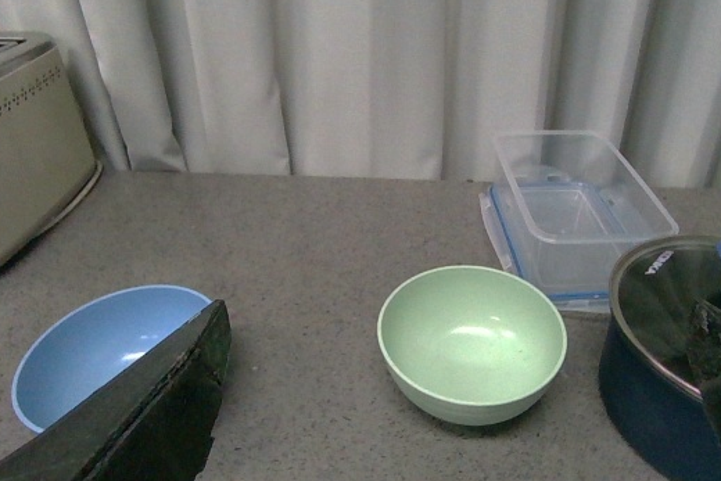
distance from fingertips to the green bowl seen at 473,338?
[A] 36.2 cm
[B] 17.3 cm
[A] 36.2 cm
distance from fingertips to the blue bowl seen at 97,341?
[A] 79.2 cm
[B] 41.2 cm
[B] 41.2 cm
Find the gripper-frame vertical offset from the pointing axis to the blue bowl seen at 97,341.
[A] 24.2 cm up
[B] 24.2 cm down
[B] 24.2 cm down
